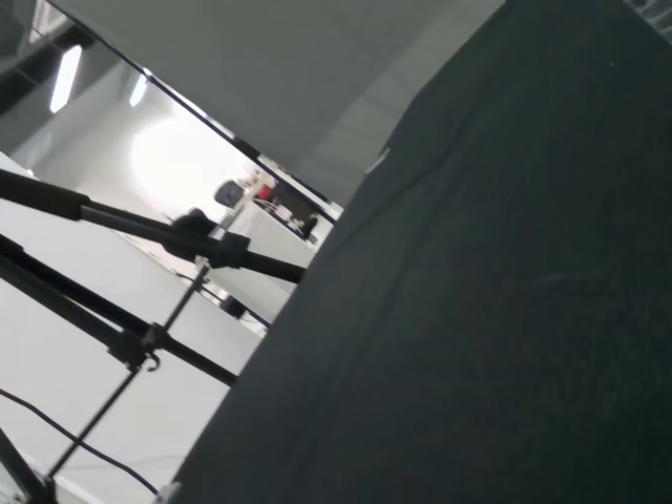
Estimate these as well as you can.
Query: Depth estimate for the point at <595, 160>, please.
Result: Somewhere near 0.260 m.
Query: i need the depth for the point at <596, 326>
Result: Around 0.187 m.
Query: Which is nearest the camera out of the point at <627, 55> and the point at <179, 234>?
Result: Going with the point at <627, 55>.
